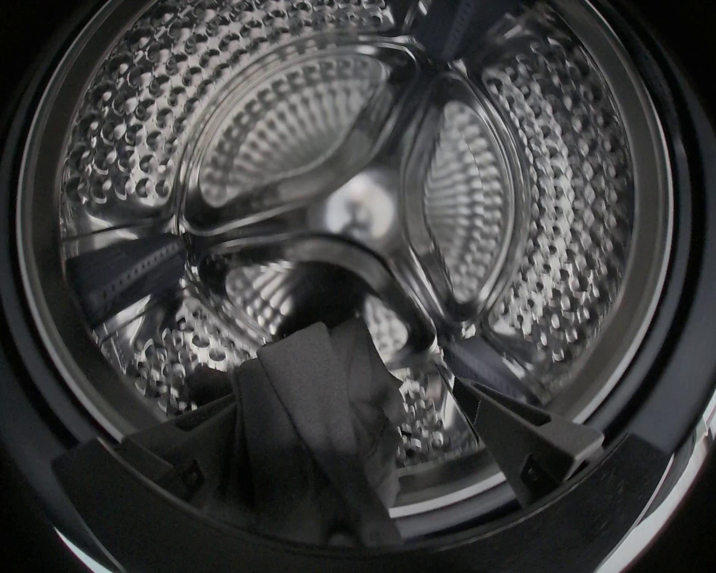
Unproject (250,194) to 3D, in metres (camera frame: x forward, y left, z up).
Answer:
(0.204, 0.131, 0.112)

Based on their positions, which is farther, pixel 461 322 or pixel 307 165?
pixel 461 322

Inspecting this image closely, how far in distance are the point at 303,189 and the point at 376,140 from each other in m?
0.09

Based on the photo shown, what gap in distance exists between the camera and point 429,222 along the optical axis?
22.2cm

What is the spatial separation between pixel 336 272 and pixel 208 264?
0.605 ft

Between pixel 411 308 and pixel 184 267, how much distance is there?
32.2 cm

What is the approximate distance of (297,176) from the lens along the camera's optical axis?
7.47 inches

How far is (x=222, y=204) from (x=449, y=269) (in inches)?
12.64

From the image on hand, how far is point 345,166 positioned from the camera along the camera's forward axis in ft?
0.59

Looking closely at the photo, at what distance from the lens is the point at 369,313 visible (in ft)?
0.92

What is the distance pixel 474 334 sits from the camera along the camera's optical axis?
280 millimetres

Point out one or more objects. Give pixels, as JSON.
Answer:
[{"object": "dark crumpled garment", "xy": [312, 419]}]

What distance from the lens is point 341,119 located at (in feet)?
0.59

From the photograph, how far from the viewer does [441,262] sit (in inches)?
9.86

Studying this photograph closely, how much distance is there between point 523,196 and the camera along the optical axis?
0.706ft

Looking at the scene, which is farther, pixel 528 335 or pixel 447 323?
pixel 447 323

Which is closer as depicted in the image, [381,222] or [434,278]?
[381,222]

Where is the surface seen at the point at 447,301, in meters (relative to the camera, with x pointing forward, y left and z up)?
(0.278, -0.137, -0.023)
